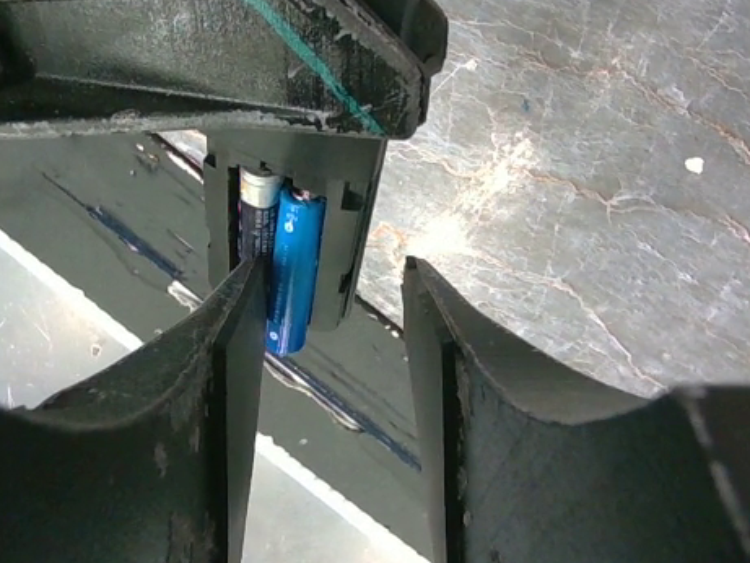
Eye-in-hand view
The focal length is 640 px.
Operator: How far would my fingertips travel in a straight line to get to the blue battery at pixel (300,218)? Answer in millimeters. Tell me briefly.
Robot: 24 mm in a straight line.
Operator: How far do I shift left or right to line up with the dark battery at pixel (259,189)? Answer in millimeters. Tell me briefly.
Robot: Probably 14 mm to the left.
